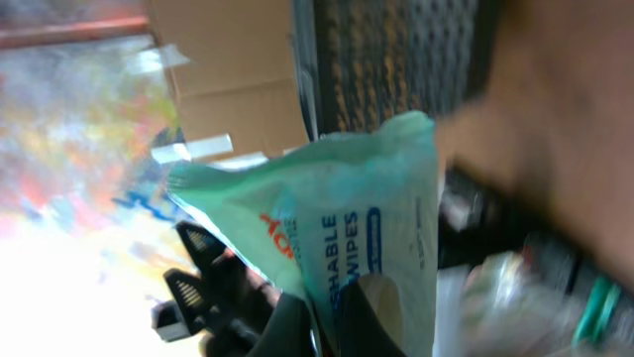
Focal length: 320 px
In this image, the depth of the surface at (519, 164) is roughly 447mm.
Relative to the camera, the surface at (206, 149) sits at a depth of 929mm.
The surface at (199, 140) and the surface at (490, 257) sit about 777mm from each other.
